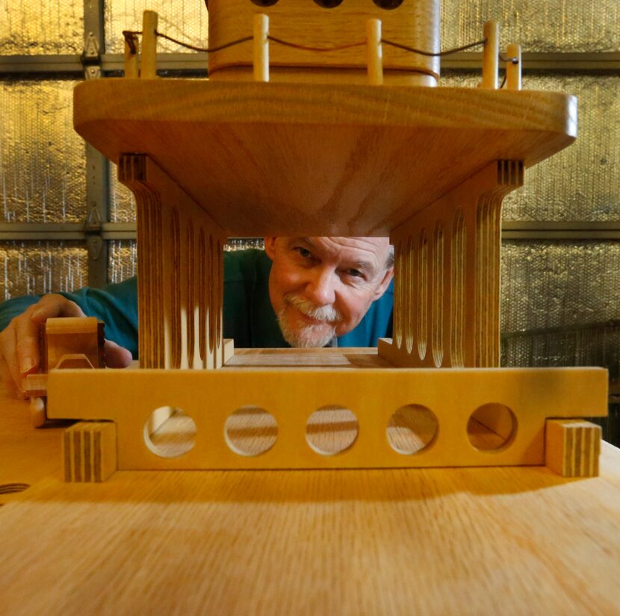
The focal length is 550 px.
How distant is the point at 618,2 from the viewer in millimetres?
2555

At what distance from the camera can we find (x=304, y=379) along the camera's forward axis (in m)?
0.44

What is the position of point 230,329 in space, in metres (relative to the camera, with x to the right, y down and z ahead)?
(-0.32, 0.09, 2.18)

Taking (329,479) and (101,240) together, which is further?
(101,240)

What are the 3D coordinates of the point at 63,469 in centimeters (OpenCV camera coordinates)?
(-20, 13, 44)

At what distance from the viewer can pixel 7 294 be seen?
8.43 ft

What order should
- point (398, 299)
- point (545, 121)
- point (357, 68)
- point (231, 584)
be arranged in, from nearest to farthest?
point (231, 584)
point (545, 121)
point (357, 68)
point (398, 299)

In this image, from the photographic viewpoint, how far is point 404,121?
0.41 m

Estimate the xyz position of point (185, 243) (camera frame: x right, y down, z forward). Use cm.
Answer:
(-16, -8, 68)

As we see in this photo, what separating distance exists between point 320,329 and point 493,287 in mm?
1270

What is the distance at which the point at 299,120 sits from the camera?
0.40 m

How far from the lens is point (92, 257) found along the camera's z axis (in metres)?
2.52

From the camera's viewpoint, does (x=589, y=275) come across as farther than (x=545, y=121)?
Yes

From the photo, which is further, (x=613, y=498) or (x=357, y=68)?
(x=357, y=68)

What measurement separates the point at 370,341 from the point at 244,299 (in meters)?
0.55

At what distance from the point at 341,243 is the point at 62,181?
5.29 feet

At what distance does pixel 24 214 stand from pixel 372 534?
2.68 m

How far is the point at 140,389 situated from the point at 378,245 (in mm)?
1363

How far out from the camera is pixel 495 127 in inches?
16.4

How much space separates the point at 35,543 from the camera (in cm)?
31

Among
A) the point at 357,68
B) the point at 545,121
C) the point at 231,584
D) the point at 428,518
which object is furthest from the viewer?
the point at 357,68

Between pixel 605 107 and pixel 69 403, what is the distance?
113 inches

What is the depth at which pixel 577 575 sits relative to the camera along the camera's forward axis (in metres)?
0.28
